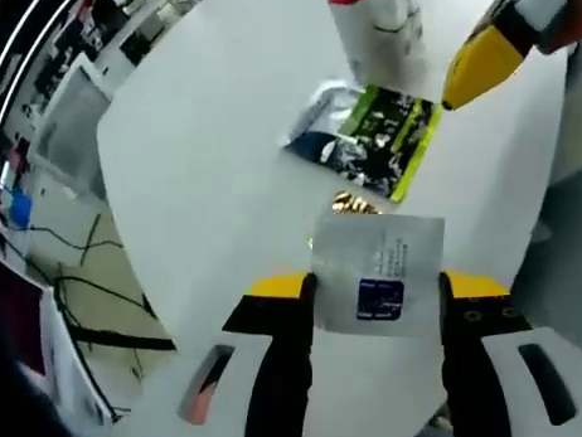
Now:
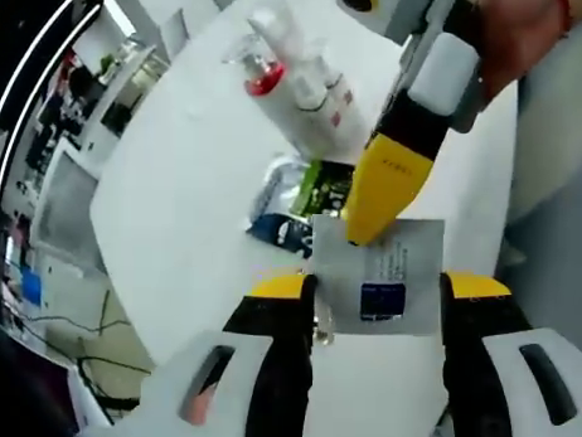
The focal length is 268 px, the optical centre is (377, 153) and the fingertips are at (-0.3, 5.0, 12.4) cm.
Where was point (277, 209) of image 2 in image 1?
[324, 128]
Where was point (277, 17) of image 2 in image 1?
out of view
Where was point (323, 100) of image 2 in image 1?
[402, 24]
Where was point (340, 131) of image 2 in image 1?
[408, 60]
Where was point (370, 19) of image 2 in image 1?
out of view
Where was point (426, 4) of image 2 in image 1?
out of view
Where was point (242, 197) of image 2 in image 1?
[282, 115]
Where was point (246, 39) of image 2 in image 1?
out of view
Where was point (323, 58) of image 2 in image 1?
out of view
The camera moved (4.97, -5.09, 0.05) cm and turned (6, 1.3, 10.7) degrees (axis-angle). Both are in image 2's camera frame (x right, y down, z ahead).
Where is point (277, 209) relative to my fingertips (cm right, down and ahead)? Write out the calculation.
Same point in image 1: (324, 128)
Lens distortion: too large to triangulate
Estimated depth ≈ 29.3 cm
Right of the camera ≈ -11.7 cm
Down from the camera ≈ 6.6 cm
From the fingertips = (right, down, depth) - fingertips = (-11.7, 6.6, 29.3) - (-0.3, 5.0, 12.4) = (-11.4, 1.6, 16.9) cm
Would the fingertips close on that exact spot? no
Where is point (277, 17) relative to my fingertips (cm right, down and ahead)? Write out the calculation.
Same point in image 1: out of view, so can't triangulate
Estimated depth ≈ 21.5 cm
Right of the camera ≈ -9.4 cm
Down from the camera ≈ -12.8 cm
From the fingertips = (right, down, depth) - fingertips = (-9.4, -12.8, 21.5) - (-0.3, 5.0, 12.4) = (-9.1, -17.8, 9.1) cm
Would the fingertips close on that exact spot? no
